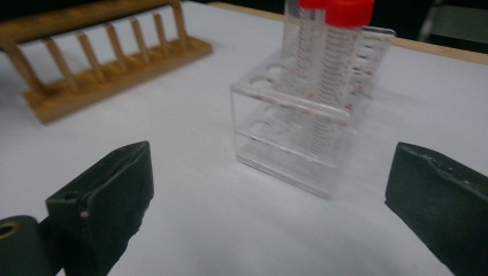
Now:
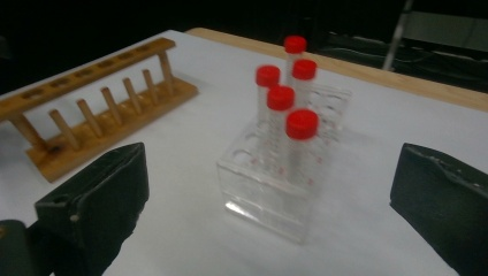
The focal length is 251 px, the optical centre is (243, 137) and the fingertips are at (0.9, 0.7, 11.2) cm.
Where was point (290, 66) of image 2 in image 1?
out of view
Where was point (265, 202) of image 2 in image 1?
[286, 141]
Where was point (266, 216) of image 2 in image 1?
[286, 161]
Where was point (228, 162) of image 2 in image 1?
[245, 86]
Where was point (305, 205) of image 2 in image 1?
[343, 133]
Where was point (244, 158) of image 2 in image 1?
[264, 84]
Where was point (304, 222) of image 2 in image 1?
[336, 164]
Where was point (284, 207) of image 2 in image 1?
[311, 145]
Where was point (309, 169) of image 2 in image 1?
[345, 93]
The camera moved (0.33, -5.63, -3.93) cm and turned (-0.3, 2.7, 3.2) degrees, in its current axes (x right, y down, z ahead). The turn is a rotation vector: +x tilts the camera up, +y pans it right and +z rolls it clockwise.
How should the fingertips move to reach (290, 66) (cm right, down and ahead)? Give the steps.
Same point in image 1: out of view, so can't triangulate
Estimated depth ~ 26.7 cm
Right of the camera = (x - centre x) * depth / focal length = (290 - 243) * 26.7 / 251 = 5.0 cm
Down from the camera = (y - centre y) * depth / focal length = (66 - 137) * 26.7 / 251 = -7.6 cm
Offset = (right, down, depth) - fingertips = (5.0, -7.6, 26.7) - (0.9, 0.7, 11.2) = (4.1, -8.3, 15.5) cm
Between the fingers? no
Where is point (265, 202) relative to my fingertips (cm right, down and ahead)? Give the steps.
Same point in image 1: (286, 141)
Lens distortion: small
Corrected for the turn = (286, 141) rotated by (0.3, -2.7, -3.2) degrees = (274, 138)
Disparity in y = 138 - 202 = -64 px
Pixels from centre = 138 - 137 = 1 px
Depth = (focal length * move down - pixels from centre * move ahead) / disparity = (251 * (-5.63) - 1 * (-3.93)) / (-64) = (-1413.13 - (-3.93)) / (-64) = -1409.2 / (-64) = 22.0 cm
Right of the camera = (x - centre x) * depth / focal length = (265 - 243) * 22.0 / 251 = 1.9 cm
Down from the camera = (y - centre y) * depth / focal length = (202 - 137) * 22.0 / 251 = 5.7 cm
Offset = (right, down, depth) - fingertips = (1.9, 5.7, 22.0) - (0.9, 0.7, 11.2) = (1.0, 5.0, 10.8) cm
Between the fingers? no
